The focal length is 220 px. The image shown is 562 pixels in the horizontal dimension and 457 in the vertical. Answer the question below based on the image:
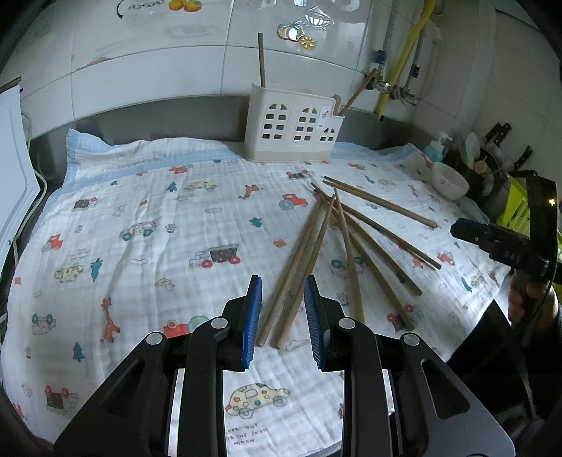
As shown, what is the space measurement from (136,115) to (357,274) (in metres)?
0.458

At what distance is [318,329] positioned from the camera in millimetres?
76

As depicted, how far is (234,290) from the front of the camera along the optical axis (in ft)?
0.650

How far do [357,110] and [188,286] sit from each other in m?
0.559

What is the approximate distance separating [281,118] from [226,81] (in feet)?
0.507

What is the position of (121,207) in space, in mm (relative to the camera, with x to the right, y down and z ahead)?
(-231, -29, 247)

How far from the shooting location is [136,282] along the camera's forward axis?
177 mm

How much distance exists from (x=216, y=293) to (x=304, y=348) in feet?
0.311

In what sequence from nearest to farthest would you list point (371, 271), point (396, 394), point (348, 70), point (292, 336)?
point (396, 394), point (292, 336), point (371, 271), point (348, 70)

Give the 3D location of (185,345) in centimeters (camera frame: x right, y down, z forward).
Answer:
(-3.8, 4.5, 6.9)

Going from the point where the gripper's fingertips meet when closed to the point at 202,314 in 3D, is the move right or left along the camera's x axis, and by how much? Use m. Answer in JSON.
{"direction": "left", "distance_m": 0.072}

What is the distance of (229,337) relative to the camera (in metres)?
0.073

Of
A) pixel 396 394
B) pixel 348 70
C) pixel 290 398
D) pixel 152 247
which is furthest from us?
pixel 348 70

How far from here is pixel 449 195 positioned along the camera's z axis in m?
0.447

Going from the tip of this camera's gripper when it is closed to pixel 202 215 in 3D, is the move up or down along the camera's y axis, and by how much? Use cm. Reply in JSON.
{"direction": "up", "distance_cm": 5.0}

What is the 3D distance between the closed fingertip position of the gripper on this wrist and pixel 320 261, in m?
0.121

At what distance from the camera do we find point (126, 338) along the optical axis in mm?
134

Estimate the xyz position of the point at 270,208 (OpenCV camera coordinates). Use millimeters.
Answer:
(-16, -25, 298)

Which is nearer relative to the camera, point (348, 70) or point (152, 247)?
point (152, 247)

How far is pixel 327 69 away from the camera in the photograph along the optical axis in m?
0.408

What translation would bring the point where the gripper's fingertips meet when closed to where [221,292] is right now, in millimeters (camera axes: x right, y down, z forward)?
(-58, 27, 63)

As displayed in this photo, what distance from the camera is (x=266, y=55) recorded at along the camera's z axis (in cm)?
34.3

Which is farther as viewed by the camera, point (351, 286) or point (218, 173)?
point (218, 173)

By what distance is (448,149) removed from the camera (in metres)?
0.508

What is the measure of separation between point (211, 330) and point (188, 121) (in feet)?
1.358

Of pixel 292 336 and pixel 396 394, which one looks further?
pixel 292 336

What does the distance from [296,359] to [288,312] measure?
4.6 centimetres
